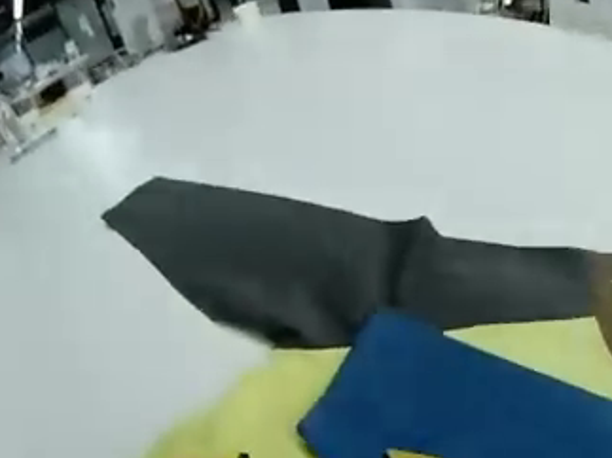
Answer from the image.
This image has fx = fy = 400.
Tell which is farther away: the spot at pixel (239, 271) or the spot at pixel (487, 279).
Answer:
the spot at pixel (239, 271)
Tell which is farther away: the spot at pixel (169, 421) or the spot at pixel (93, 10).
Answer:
the spot at pixel (93, 10)
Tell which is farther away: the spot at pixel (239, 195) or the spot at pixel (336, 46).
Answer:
the spot at pixel (336, 46)
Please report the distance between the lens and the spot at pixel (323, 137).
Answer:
16.5in
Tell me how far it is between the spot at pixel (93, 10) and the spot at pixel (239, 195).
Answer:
233.8in
